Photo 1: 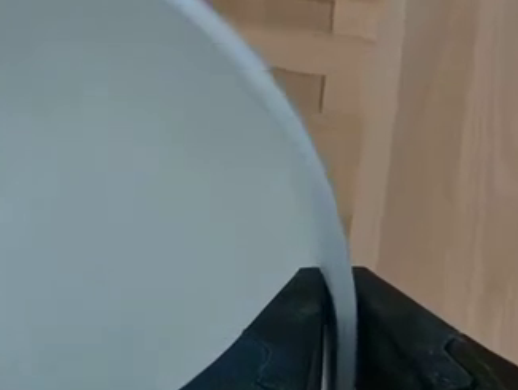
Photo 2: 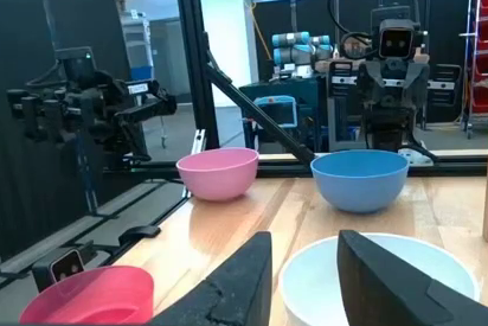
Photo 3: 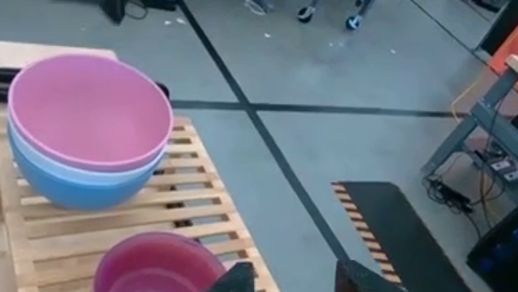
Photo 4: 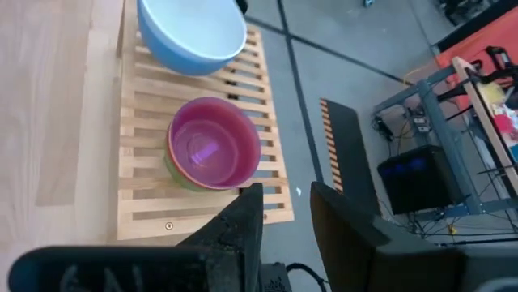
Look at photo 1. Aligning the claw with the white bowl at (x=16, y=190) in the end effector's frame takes 82 millimeters left and 14 millimeters up.
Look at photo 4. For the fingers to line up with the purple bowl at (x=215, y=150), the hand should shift 71 millimeters left.
